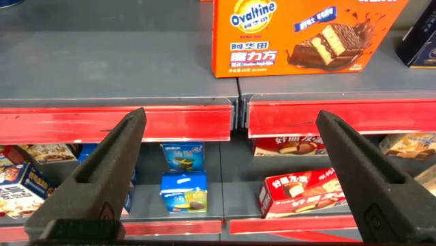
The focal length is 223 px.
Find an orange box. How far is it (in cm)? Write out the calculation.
Position in the image: (306, 34)
Edge pixels: (213, 38), (383, 38)
Size in pixels = 383 - 213 = 170 px
Real size ≈ 17.5 cm
Distance from the camera = focal length · real size / size in pixels = 223 · 17.5 / 170 = 23.0 cm
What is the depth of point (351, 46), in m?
0.23
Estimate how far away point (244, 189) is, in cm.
58.5
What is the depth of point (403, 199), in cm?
7.1
